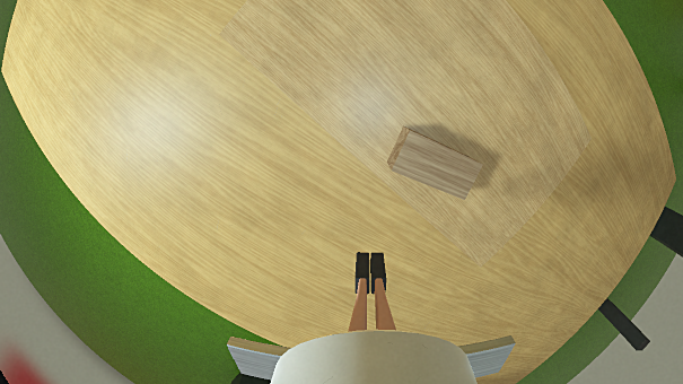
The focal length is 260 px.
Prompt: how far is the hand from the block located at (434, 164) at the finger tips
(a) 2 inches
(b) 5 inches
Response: b

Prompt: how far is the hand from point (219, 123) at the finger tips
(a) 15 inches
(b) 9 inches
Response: b

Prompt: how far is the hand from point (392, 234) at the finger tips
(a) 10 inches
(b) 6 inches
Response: b

